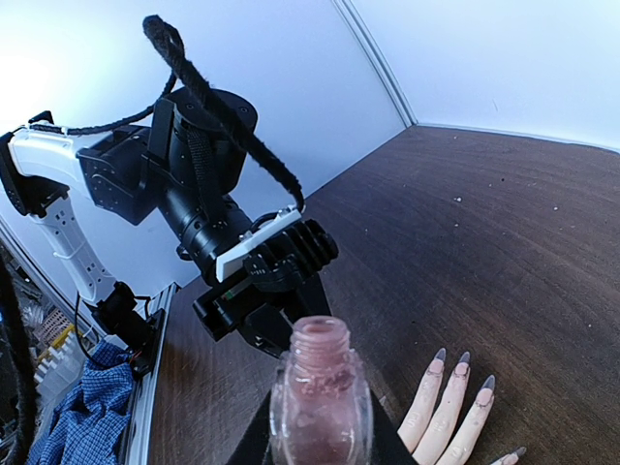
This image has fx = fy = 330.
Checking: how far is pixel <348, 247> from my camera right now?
0.467 m.
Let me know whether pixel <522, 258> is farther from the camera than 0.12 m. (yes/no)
Yes.
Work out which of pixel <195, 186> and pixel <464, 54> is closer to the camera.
Pixel <195, 186>.
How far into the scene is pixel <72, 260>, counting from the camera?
0.413 m.
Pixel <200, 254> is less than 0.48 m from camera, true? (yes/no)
Yes.
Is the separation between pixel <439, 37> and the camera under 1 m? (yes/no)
Yes.
